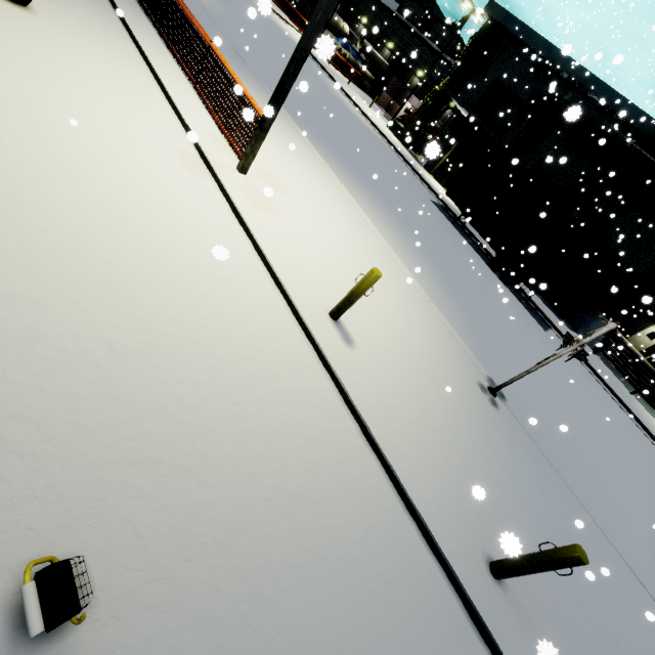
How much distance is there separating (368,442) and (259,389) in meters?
1.76

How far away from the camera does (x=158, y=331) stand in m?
3.71

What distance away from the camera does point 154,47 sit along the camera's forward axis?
8289 millimetres

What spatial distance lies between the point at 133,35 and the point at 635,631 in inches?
632

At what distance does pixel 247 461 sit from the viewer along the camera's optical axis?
3420mm

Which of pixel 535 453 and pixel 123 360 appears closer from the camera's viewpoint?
pixel 123 360

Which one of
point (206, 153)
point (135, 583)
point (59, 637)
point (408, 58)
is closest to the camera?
point (59, 637)

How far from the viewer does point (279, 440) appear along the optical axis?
150 inches

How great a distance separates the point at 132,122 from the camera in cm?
594

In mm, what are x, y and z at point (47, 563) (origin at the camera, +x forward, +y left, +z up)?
(2176, 1860, -1567)

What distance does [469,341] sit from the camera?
10.0m

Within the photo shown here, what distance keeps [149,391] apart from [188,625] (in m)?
1.92

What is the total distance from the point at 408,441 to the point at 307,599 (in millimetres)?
2537

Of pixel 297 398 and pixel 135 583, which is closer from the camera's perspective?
pixel 135 583

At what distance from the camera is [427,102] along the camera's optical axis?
1107 inches

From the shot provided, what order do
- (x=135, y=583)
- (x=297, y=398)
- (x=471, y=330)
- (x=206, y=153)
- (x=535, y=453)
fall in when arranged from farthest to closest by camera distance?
(x=471, y=330) > (x=535, y=453) > (x=206, y=153) > (x=297, y=398) > (x=135, y=583)

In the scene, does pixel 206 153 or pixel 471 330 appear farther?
pixel 471 330

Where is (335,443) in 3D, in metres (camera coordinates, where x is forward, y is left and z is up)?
(4.26, -0.10, -1.51)

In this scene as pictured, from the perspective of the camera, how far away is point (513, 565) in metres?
4.17

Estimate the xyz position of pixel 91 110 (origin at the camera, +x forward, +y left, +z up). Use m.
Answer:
(5.43, 3.91, 3.61)

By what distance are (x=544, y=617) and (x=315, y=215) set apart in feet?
27.1

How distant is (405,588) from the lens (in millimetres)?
3627

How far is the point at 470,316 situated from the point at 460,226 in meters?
13.5
